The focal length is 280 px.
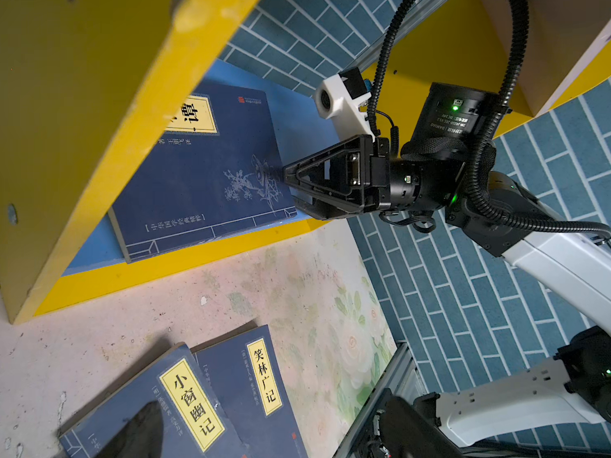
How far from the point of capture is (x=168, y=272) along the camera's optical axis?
332mm

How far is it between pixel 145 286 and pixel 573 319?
84.3 centimetres

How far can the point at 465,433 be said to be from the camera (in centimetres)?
43.4

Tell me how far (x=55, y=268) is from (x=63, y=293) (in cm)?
16.5

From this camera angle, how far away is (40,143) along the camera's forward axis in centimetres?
9.1

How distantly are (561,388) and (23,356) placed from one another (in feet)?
1.928

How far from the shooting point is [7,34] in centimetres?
9.0

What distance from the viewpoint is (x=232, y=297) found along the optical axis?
406 mm

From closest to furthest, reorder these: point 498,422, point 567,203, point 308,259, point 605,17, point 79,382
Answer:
1. point 605,17
2. point 79,382
3. point 498,422
4. point 308,259
5. point 567,203

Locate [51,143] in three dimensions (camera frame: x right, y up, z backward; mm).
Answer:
(-85, 27, -85)

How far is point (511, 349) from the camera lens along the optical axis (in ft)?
2.347

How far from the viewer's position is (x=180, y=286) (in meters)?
0.345

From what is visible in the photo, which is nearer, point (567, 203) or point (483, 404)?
point (483, 404)

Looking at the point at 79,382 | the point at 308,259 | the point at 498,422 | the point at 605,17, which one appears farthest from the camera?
the point at 308,259

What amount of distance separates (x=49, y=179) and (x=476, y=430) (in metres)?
0.565

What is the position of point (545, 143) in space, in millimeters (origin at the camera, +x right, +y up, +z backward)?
(488, 162, -652)

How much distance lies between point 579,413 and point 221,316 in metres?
0.447

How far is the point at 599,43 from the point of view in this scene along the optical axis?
207 mm

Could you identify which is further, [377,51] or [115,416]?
[377,51]

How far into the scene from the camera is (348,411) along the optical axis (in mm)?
522

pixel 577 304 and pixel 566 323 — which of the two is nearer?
pixel 577 304

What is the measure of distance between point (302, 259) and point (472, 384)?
0.585m

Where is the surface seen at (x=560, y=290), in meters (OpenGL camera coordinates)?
(0.247, -0.058, -0.300)
